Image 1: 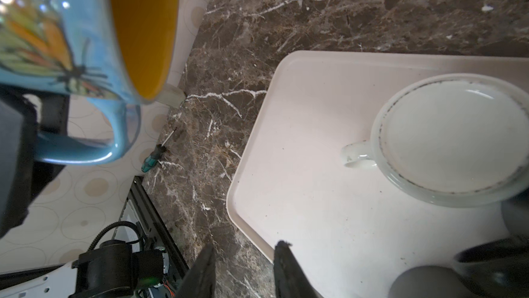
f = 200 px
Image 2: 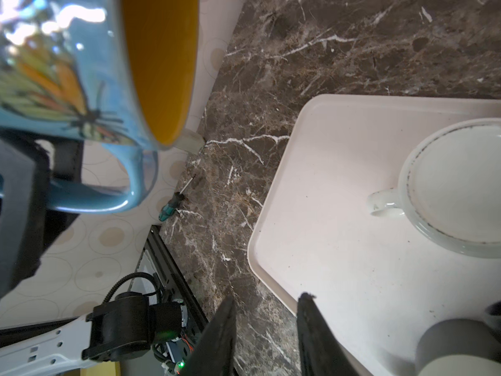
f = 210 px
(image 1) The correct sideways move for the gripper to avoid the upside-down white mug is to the left.
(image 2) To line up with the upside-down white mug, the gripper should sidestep right.
